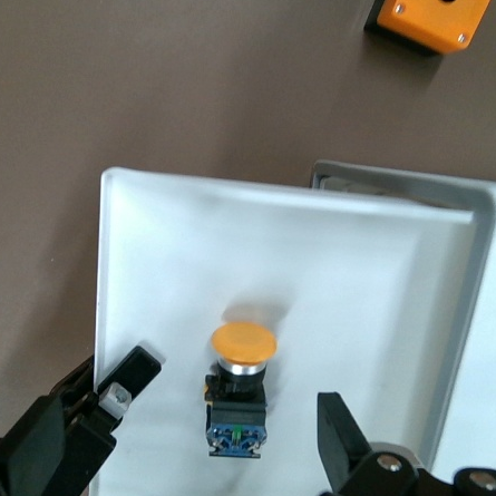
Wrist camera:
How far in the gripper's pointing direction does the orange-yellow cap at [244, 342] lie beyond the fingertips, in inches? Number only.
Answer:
2.8
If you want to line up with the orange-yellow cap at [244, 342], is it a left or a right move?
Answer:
right
